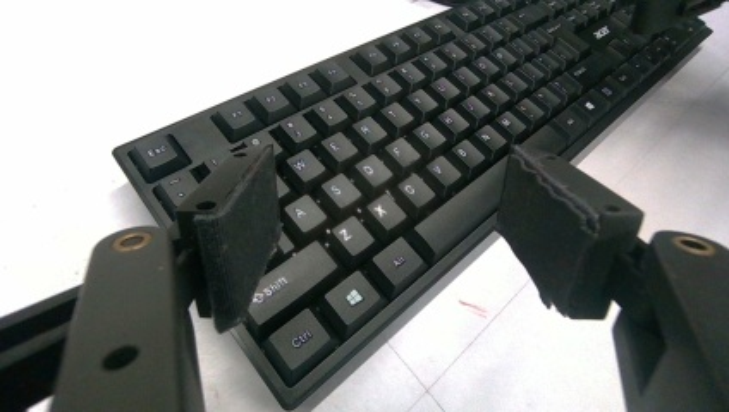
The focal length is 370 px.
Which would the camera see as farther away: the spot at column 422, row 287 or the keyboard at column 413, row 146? keyboard at column 413, row 146
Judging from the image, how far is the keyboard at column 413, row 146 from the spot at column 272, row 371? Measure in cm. 11.8
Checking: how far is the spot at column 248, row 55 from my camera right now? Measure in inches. 8.9
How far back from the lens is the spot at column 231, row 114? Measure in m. 0.171
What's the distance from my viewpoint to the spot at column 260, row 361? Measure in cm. 12.5
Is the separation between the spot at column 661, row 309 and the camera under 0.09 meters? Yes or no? Yes.
